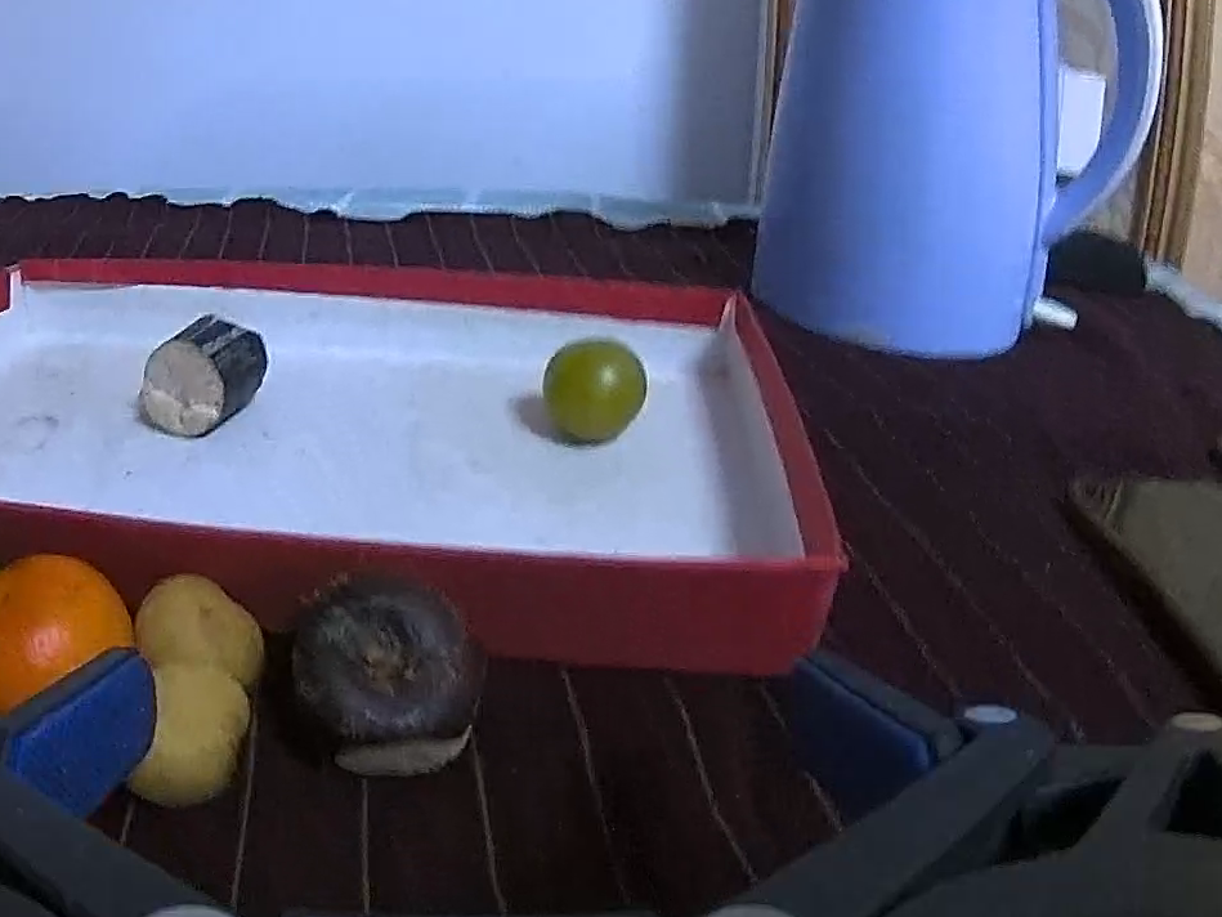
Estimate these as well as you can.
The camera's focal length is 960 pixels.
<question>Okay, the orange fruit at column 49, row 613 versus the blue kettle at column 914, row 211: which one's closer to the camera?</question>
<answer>orange fruit</answer>
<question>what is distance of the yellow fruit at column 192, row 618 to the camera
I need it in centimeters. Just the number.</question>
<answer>19.7</answer>
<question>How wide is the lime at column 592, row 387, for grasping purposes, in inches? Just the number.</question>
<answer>1.3</answer>
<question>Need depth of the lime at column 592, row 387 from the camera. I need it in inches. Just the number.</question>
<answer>12.0</answer>
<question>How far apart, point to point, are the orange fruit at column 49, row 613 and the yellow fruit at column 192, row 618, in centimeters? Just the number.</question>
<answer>3.1</answer>
